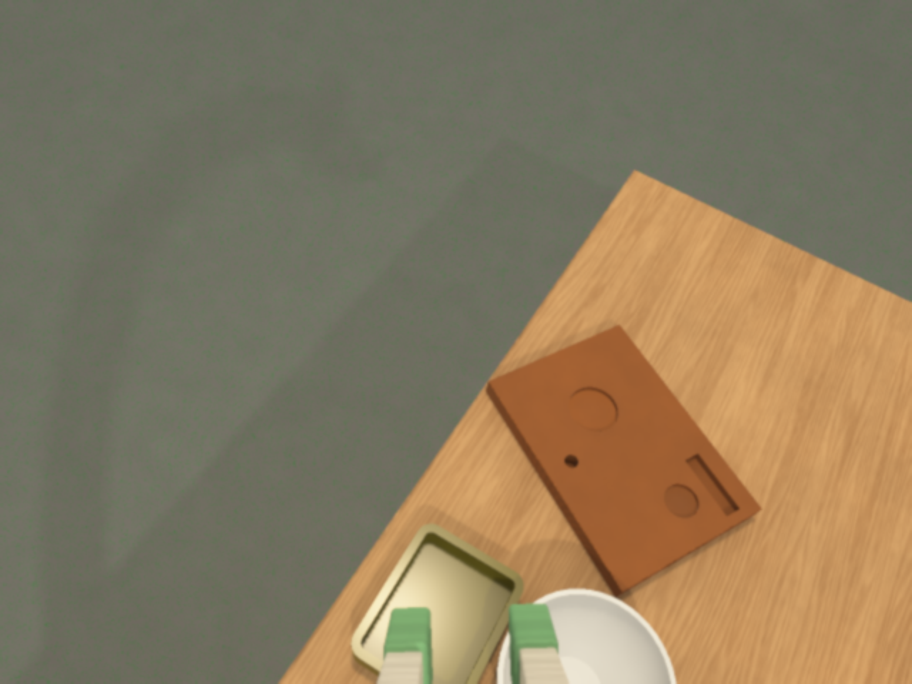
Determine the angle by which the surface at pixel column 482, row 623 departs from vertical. about 90 deg
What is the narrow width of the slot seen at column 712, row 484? about 12 mm
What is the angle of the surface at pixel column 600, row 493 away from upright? about 90 deg
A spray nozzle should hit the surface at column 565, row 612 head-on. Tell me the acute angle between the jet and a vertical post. about 61 deg
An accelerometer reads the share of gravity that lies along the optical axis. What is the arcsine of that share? about 56 deg
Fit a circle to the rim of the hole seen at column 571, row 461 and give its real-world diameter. about 10 mm
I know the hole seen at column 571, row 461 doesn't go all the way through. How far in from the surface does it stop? about 11 mm
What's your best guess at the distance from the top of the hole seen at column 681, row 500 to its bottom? about 3 mm
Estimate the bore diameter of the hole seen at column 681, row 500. about 24 mm
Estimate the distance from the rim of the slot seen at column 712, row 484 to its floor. about 7 mm
